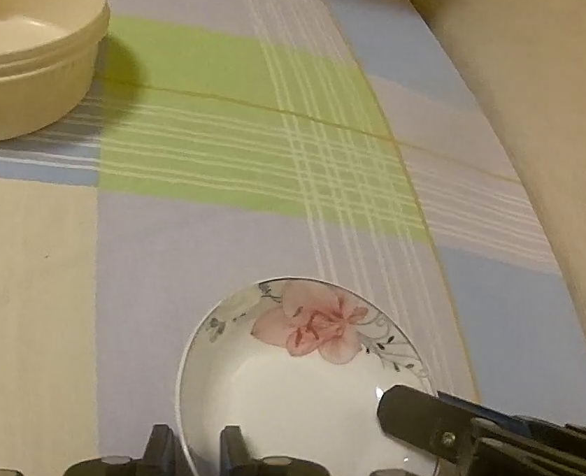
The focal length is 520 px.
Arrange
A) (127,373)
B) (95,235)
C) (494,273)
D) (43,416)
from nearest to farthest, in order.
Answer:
(43,416), (127,373), (95,235), (494,273)

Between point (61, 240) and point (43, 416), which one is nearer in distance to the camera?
point (43, 416)

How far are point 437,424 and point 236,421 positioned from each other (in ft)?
0.237

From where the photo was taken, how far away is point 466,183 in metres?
0.334

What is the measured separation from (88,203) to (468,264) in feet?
0.669

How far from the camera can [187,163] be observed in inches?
9.55

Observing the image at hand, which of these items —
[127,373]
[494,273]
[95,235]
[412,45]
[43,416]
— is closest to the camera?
[43,416]

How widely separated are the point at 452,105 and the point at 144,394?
0.326m

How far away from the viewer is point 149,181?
0.745 feet

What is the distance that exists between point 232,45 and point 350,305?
197mm

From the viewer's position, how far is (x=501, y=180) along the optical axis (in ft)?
1.175

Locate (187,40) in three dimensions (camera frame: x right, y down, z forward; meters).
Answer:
(-0.061, -0.124, 0.304)

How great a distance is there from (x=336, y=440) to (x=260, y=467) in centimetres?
8.6

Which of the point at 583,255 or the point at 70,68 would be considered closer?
the point at 70,68

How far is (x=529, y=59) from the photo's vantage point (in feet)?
1.240

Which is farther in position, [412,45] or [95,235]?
[412,45]

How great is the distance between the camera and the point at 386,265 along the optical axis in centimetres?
25.7

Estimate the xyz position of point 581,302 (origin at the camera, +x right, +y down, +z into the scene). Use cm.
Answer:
(20.3, 3.7, 32.2)

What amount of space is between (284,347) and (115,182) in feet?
0.337

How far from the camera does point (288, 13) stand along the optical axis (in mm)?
375

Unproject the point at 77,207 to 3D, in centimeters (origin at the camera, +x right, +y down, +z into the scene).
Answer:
(-8.9, -1.4, 20.5)

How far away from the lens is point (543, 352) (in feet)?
0.902

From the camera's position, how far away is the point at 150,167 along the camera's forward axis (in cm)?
23.2
